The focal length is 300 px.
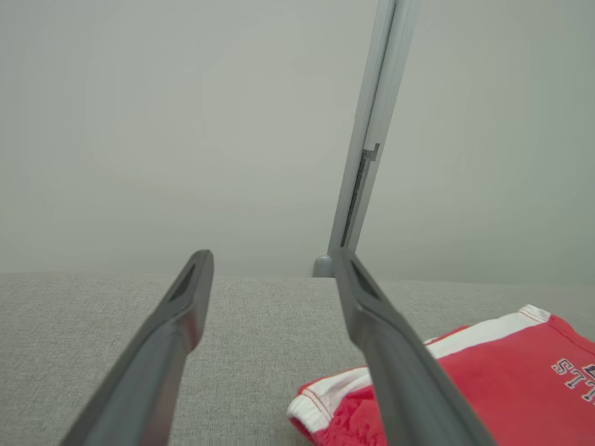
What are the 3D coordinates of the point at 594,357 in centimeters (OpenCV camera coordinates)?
(26.4, 12.0, 26.4)

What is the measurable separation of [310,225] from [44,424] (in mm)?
563

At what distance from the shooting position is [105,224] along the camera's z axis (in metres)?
0.618

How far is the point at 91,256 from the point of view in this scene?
641mm

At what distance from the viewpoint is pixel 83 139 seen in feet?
1.795

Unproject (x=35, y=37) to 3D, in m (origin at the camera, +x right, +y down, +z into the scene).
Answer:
(-0.433, -0.310, 0.474)

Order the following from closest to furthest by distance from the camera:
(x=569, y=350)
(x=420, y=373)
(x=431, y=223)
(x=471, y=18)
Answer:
1. (x=420, y=373)
2. (x=569, y=350)
3. (x=471, y=18)
4. (x=431, y=223)

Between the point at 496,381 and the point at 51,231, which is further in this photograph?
the point at 51,231

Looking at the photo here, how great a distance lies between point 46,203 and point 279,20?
568mm

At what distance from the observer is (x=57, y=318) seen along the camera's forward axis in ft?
0.854

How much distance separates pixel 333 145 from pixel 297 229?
19.4cm

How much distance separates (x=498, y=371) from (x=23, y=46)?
77.5cm

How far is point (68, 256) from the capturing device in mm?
634

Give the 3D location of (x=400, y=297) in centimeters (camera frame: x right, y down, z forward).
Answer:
(12.6, 9.2, 37.5)

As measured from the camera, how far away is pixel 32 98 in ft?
1.665

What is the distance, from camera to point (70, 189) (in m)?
0.579

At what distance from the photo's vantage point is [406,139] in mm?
622

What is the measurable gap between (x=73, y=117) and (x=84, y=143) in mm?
48

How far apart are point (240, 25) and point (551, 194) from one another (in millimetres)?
761

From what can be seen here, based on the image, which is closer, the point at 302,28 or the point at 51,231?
the point at 302,28

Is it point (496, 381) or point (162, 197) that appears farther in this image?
point (162, 197)

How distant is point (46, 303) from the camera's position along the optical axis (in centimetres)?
28.1

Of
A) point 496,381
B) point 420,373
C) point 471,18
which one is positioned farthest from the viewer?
point 471,18
